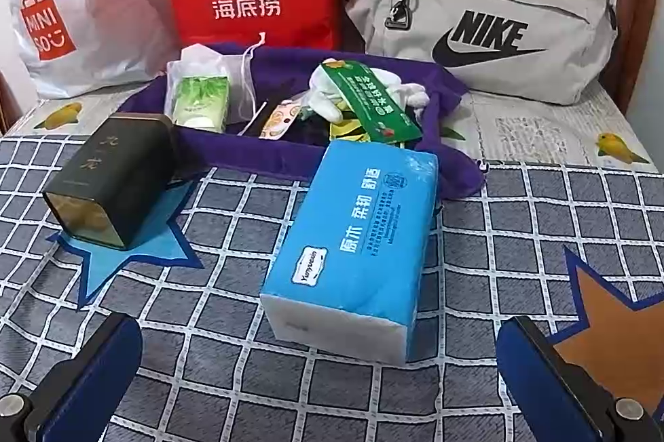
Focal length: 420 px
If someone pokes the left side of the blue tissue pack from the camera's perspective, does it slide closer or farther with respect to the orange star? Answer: closer
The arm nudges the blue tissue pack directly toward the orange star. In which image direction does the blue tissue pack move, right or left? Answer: right
